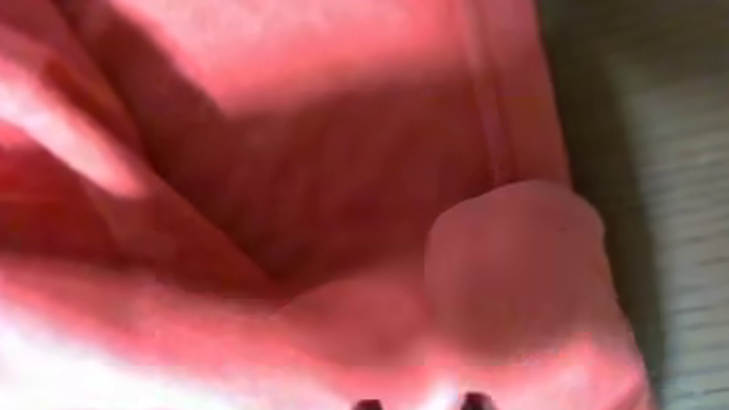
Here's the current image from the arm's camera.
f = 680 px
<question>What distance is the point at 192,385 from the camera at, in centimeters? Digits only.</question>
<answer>16.6</answer>
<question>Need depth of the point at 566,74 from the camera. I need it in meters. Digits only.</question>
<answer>0.152</answer>
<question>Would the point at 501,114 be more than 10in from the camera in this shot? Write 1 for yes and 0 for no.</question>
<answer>0</answer>
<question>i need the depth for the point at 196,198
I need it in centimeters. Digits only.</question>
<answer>18.3</answer>
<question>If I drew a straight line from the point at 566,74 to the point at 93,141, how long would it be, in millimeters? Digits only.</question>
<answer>110</answer>
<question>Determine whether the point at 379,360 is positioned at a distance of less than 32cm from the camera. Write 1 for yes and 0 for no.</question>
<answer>1</answer>
